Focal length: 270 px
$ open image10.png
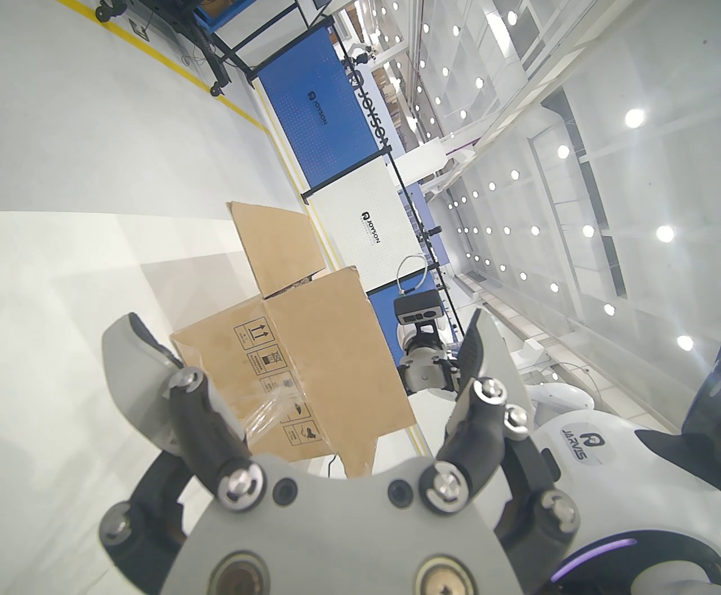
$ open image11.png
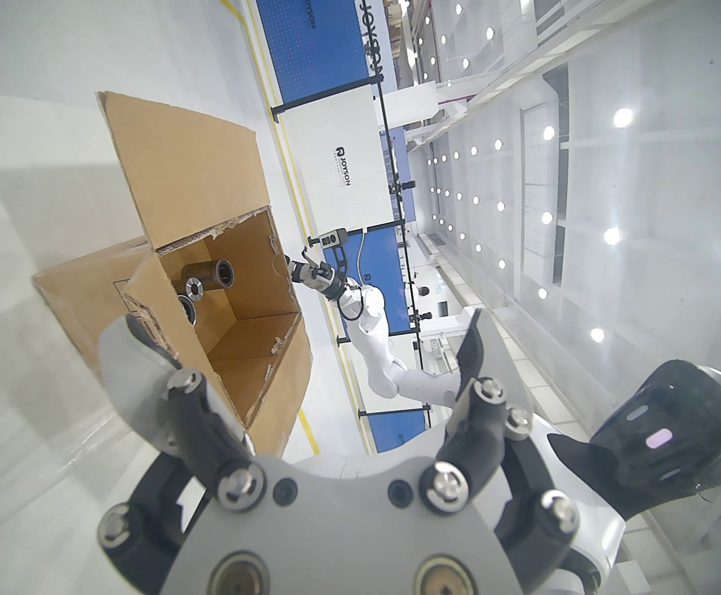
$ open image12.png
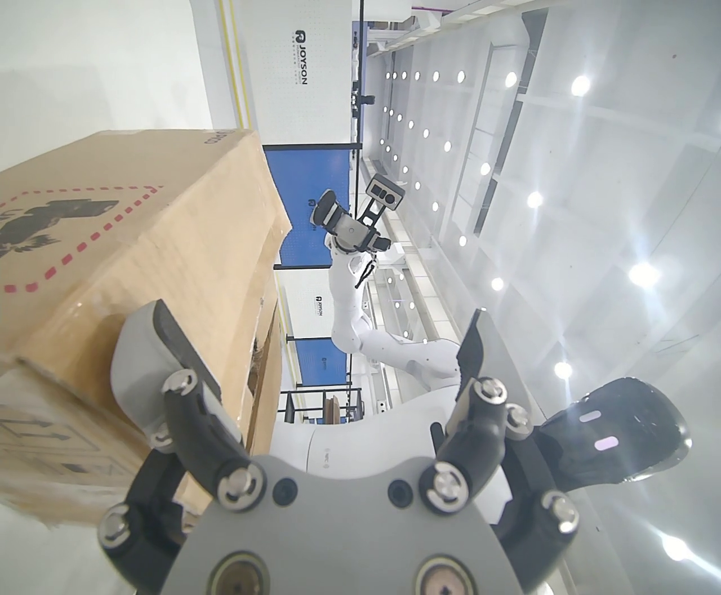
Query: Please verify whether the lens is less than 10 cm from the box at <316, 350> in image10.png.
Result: no
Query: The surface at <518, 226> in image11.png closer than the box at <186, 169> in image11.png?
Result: no
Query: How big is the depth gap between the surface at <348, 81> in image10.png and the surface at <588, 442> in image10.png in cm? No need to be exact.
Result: 240 cm
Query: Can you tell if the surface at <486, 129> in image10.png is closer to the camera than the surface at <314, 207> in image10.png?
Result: no
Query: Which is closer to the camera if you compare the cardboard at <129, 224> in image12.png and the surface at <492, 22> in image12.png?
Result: the cardboard at <129, 224> in image12.png
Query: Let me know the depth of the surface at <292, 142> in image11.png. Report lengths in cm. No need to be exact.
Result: 284 cm
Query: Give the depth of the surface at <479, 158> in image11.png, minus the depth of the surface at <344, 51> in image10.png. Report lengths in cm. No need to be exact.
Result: 400 cm
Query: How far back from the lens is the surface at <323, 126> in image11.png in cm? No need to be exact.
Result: 273 cm
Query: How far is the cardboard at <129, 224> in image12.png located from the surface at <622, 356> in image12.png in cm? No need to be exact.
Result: 480 cm
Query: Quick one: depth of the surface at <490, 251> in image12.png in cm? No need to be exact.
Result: 562 cm
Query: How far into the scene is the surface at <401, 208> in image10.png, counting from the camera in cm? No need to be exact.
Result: 301 cm
